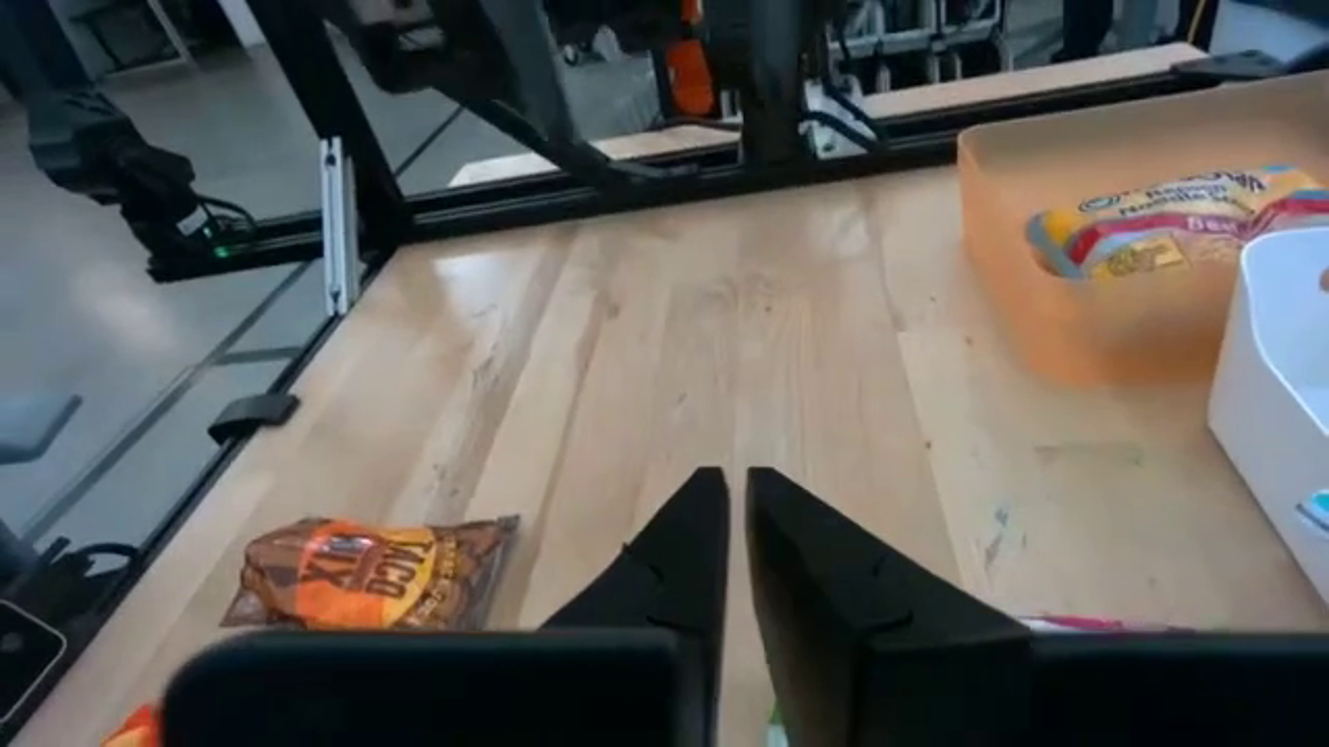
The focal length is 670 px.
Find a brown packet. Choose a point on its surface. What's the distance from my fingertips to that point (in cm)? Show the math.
Where the fingertips would meet: pixel (734, 490), depth ≈ 10.9 cm
Brown packet: pixel (374, 571), depth ≈ 30.5 cm
Forward = object depth − fingertip depth = 30.5 − 10.9 = 19.6 cm
Right of the fingertips ≈ -14.5 cm
Down from the fingertips ≈ 7.1 cm
Distance = √(forward² + right² + down²) = √(19.6² + (-14.5)² + 7.1²) = 25.4 cm
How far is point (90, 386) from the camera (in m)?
2.317
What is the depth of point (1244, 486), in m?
0.273
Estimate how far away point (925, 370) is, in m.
0.364
